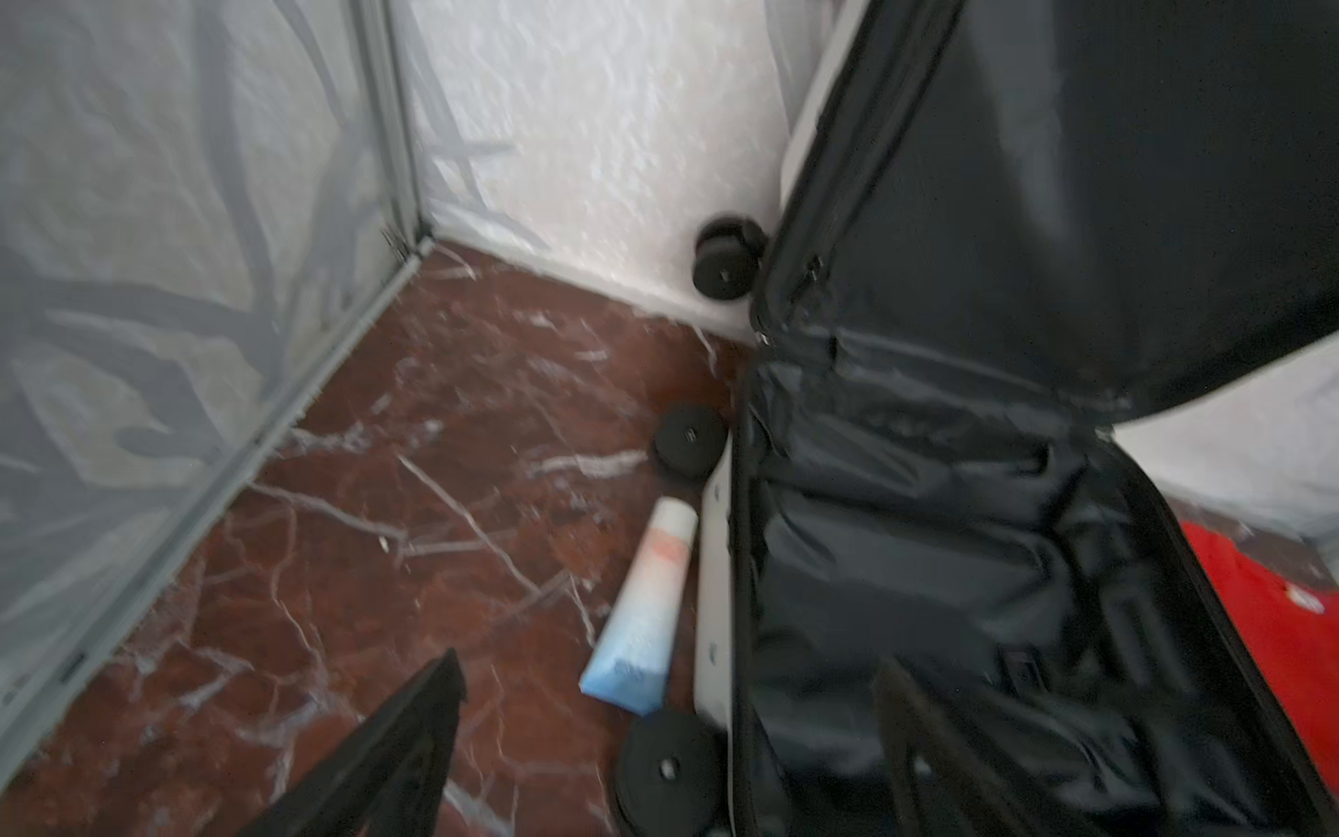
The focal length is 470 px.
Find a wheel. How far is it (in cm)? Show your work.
Pixel: (722, 266)
Opposite edges: (725, 236), (725, 300)
Size in pixels = 300 − 236 = 64 px
Physical size ≈ 5.2 cm
Depth = focal length × physical size / size in pixels = 470 × 5.2 / 64 = 38.2 cm
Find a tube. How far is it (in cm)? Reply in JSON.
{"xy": [625, 672], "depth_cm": 30.4}
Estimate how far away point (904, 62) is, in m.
0.24
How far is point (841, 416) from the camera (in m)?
0.41
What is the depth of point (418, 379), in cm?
38.7
